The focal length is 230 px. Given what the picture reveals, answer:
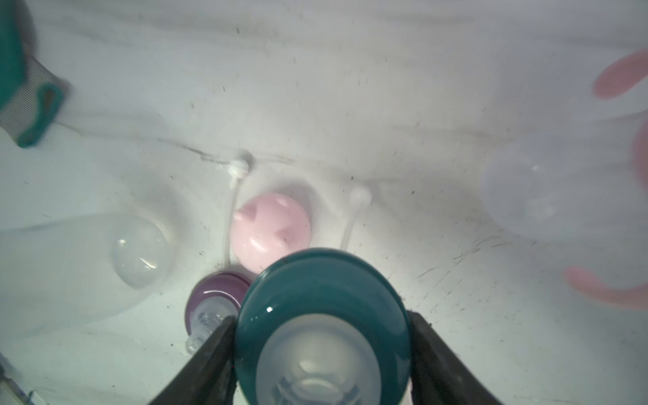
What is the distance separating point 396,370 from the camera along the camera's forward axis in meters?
0.074

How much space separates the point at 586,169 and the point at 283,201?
28.1 cm

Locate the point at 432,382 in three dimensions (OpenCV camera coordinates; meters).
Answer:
(0.036, 0.055, 0.073)

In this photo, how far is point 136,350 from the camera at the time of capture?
0.710 feet

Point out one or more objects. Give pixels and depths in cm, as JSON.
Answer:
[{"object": "purple nipple collar", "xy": [218, 294], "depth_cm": 19.3}, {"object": "teal nipple collar", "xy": [315, 297], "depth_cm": 7.4}, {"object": "pink eared cap", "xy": [271, 232], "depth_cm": 17.0}]

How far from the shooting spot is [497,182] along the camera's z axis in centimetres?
21.4

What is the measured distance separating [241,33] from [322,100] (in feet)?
0.356

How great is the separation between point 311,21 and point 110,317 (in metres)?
0.338

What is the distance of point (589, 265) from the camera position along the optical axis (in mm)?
205

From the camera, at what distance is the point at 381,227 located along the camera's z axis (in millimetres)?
215

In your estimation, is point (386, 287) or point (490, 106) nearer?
point (386, 287)

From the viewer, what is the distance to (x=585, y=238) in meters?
0.207

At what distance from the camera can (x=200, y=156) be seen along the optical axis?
0.748 ft

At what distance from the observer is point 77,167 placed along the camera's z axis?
23.3 centimetres

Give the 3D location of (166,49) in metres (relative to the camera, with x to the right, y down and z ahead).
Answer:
(-0.161, -0.145, 0.238)

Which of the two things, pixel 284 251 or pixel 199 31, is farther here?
pixel 199 31

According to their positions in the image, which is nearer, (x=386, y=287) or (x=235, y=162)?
(x=386, y=287)

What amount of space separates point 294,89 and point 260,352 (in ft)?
0.702
